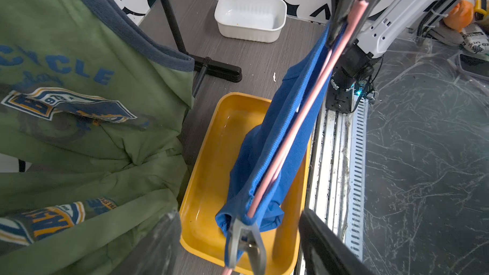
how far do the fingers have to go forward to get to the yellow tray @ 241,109 418 mm or so.
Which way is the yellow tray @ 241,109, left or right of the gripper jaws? Right.
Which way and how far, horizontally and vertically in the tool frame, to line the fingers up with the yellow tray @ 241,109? It's 14 mm to the right and 127 mm down.
